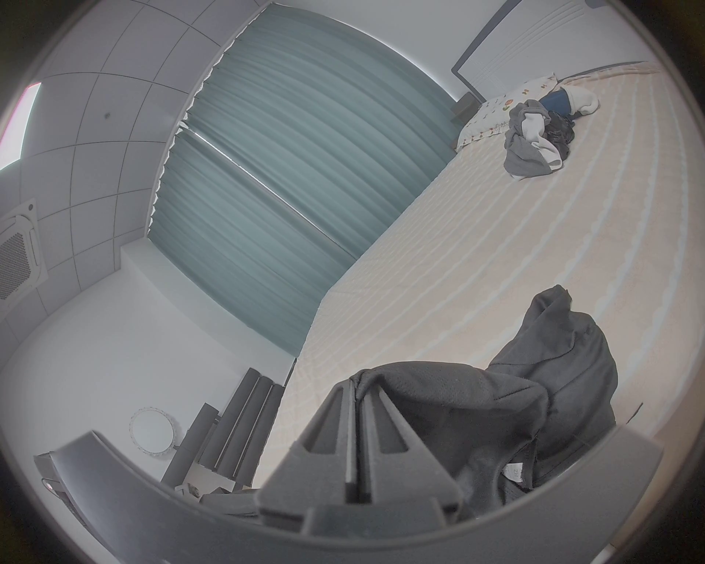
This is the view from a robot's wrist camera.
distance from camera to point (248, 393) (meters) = 1.745
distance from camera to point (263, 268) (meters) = 1.909
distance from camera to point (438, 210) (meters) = 0.735
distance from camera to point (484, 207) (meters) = 0.454
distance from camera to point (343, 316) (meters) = 0.855
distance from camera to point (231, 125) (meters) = 1.284
